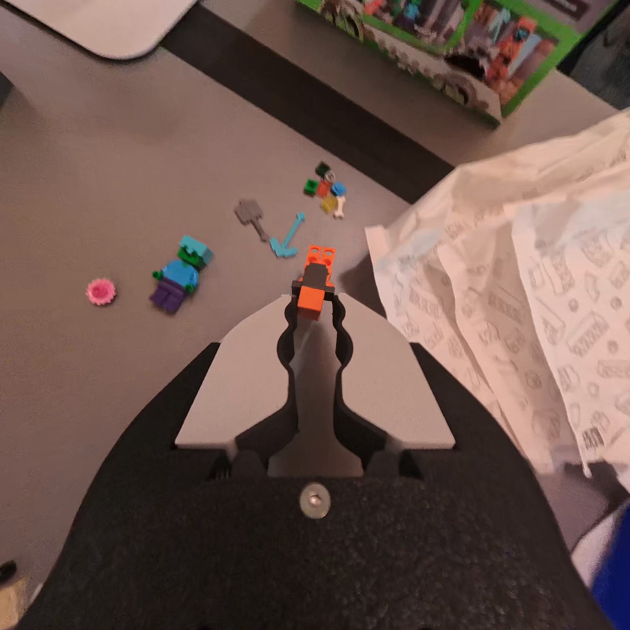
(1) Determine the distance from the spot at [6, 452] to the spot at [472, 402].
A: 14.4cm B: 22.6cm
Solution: B: 22.6cm
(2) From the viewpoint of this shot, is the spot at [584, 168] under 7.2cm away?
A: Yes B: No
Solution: B: No
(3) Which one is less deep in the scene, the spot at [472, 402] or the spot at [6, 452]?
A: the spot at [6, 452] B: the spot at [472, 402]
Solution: B: the spot at [472, 402]
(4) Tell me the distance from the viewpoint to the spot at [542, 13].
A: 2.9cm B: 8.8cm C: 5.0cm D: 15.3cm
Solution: D: 15.3cm
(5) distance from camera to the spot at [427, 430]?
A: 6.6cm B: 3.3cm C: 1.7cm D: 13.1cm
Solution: A: 6.6cm
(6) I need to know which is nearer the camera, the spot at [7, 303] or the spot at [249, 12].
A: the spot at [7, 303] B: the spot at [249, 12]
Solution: A: the spot at [7, 303]
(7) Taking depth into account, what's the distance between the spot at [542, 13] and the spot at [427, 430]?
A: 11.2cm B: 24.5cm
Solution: B: 24.5cm
